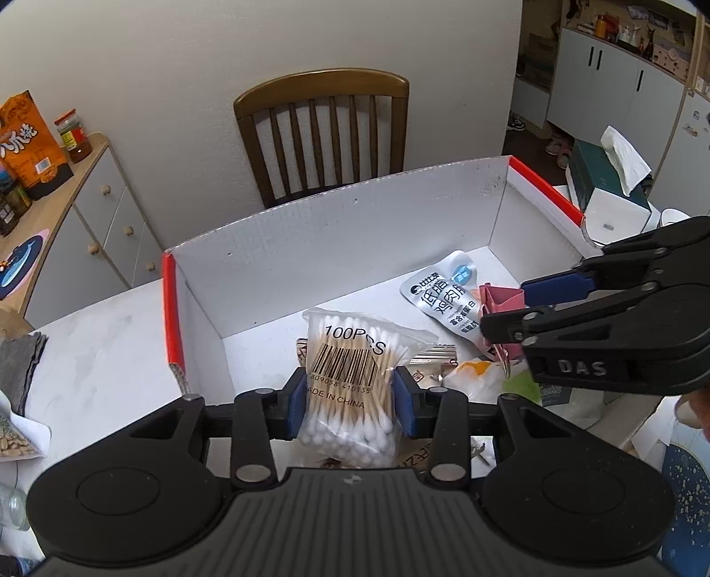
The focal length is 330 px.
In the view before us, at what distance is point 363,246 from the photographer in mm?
258

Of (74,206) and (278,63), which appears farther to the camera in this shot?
(278,63)

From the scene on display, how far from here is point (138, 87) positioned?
58.2 centimetres

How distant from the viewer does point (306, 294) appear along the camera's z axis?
27.3cm

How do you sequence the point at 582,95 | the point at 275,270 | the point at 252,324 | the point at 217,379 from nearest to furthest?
the point at 217,379
the point at 275,270
the point at 252,324
the point at 582,95

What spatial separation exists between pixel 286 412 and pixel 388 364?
0.201 feet

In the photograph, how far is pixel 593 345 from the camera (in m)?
0.091

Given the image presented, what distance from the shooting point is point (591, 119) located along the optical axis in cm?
154.9

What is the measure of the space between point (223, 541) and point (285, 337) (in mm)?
235

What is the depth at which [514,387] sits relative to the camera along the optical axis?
181 millimetres

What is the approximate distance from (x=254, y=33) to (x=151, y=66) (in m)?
0.271

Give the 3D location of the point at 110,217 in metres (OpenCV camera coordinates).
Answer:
(-0.573, -0.186, 0.624)

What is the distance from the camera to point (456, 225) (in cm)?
28.1

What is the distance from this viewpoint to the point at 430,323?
273 mm

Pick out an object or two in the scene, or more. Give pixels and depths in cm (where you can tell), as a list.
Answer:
- grey cloth (20, 369)
- tissue box (608, 187): 27.7 cm
- orange-and-white wrapper (471, 377)
- white box (337, 249): 25.0 cm

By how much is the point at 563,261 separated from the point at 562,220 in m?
0.034

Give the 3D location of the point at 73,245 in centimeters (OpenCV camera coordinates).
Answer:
(-51.3, -9.4, 45.1)

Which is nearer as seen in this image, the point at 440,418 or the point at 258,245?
the point at 440,418
